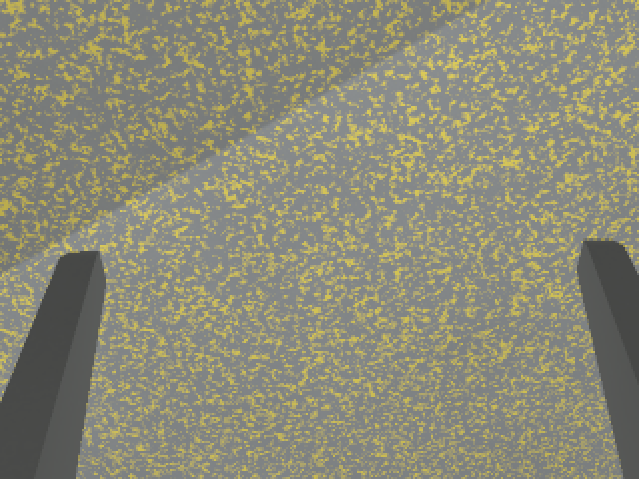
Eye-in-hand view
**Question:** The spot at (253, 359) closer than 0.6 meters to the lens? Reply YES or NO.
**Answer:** YES.

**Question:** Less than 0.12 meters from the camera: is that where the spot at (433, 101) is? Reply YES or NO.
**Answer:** NO.

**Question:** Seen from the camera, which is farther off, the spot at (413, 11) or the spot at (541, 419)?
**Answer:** The spot at (541, 419).

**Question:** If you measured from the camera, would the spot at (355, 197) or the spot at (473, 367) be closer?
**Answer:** The spot at (355, 197).

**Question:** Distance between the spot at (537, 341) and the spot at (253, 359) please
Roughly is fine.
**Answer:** About 0.10 meters.

